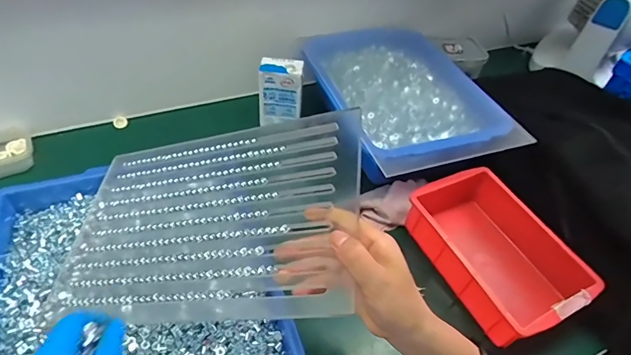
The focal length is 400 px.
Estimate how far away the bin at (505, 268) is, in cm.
49.9
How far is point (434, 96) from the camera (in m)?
0.589
